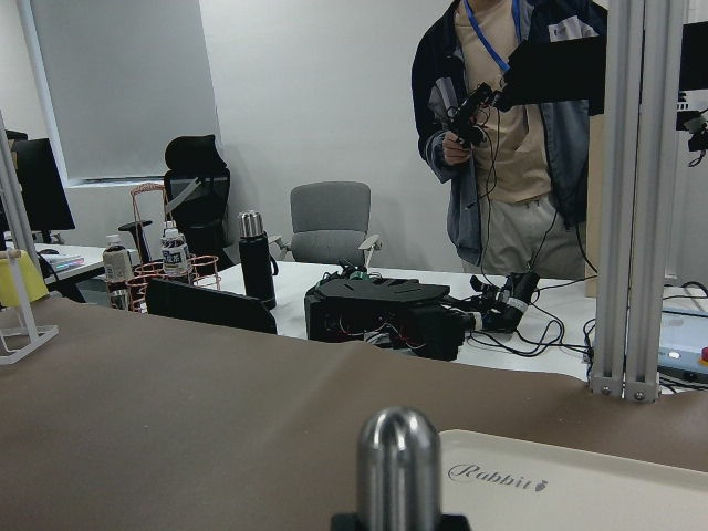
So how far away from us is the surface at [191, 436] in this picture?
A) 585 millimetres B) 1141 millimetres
A
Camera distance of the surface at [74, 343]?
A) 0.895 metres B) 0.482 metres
A
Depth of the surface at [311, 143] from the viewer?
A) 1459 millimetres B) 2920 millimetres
B
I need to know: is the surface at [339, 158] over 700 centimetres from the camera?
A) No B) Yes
A
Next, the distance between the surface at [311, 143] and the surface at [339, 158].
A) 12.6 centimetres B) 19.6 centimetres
B
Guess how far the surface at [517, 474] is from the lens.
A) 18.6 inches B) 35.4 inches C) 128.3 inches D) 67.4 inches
A
